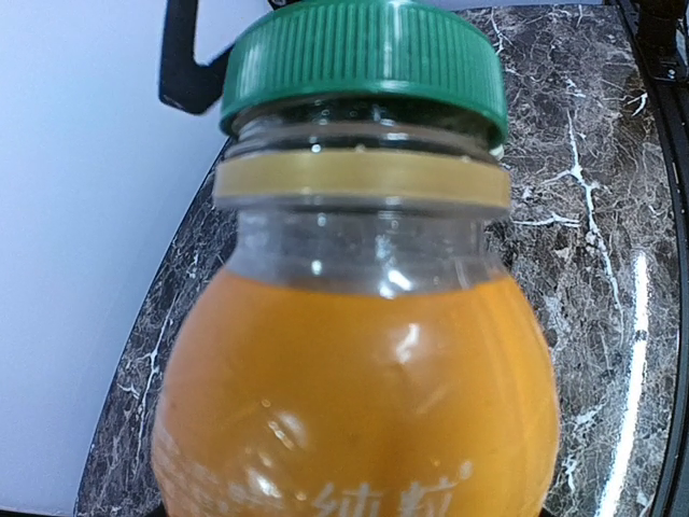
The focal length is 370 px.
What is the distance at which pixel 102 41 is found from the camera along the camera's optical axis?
0.45 meters

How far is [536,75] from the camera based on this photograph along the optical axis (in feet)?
1.37

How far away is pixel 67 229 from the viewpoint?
461 millimetres

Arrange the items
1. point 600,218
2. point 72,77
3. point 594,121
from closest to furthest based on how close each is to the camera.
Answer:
point 600,218
point 594,121
point 72,77

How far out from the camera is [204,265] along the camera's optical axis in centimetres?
52.7

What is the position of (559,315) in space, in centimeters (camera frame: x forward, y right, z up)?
(28.6, 20.0, -4.9)

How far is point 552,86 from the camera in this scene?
39.9 cm

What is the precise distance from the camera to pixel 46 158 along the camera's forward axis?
0.42 meters

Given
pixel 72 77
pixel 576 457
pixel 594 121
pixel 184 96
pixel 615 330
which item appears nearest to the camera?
pixel 184 96

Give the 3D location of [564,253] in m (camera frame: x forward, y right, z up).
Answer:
(0.307, 0.220, 0.006)

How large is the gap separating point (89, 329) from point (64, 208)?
19.7cm

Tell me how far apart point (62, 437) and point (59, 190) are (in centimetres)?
40.5

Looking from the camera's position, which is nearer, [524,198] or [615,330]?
[615,330]

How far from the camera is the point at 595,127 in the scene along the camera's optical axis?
345mm

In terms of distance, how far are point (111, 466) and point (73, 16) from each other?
704 mm

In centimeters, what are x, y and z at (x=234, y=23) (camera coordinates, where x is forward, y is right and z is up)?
(67.0, -22.0, 51.5)

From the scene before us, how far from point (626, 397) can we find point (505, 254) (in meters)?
0.18

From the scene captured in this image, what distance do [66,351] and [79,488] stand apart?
255mm

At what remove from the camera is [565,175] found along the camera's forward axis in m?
0.34

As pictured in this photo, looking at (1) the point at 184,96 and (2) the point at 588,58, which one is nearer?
(1) the point at 184,96

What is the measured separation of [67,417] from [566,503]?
2.235 ft

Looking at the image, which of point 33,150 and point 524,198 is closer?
point 524,198

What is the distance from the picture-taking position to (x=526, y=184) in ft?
1.17
